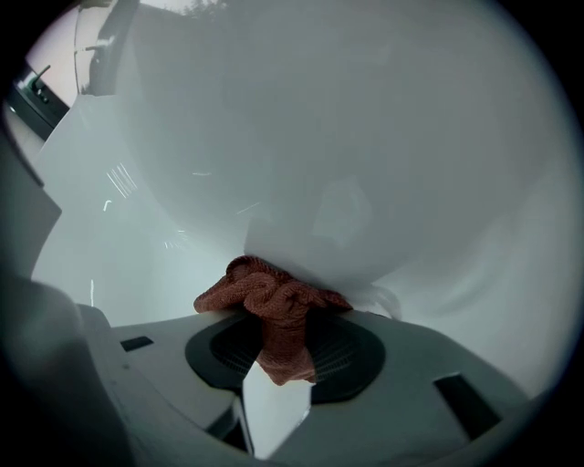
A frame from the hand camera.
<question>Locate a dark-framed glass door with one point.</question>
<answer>not visible</answer>
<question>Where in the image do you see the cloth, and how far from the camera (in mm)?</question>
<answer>(271, 295), 83mm</answer>
